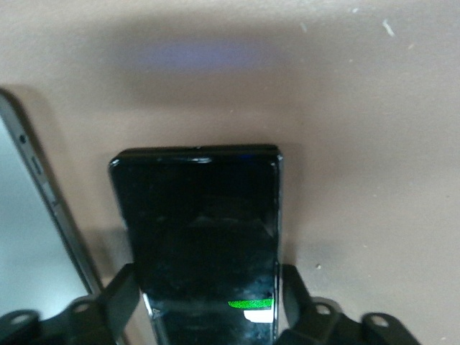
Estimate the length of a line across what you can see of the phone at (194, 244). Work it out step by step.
Actual size ≈ 6.8 cm
Opposite edges: (131, 244), (278, 244)
Apparent size = 278 − 131 = 147 px
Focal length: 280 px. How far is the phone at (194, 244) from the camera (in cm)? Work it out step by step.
Depth = focal length × actual size / apparent size = 280 × 6.8 / 147 = 13.0 cm
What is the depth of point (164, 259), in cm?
13.1
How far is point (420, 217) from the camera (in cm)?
12.5
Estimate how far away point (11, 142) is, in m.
0.113
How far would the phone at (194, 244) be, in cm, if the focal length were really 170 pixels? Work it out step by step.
Depth = focal length × actual size / apparent size = 170 × 6.8 / 147 = 7.9 cm
